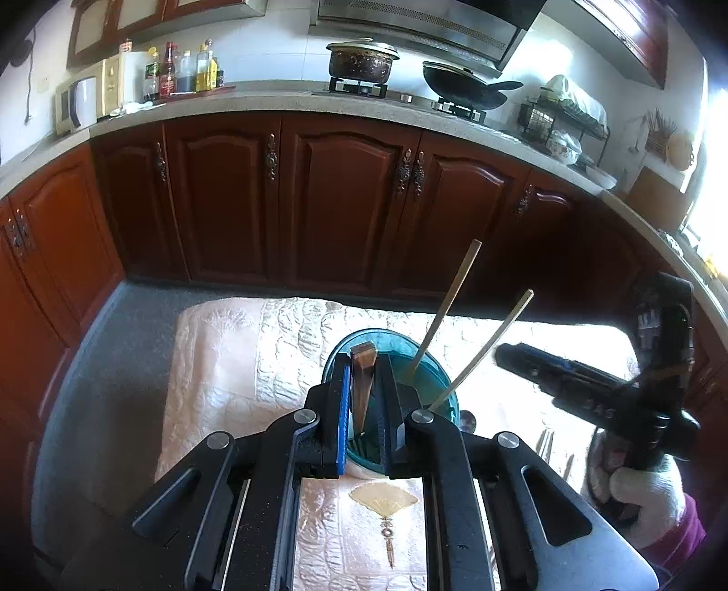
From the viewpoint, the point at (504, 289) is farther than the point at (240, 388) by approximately 0.82 meters.
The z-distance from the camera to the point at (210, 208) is 0.81 meters.
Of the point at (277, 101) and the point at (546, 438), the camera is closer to the point at (546, 438).
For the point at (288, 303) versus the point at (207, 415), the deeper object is the point at (288, 303).
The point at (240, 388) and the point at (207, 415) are 0.05 meters apart.
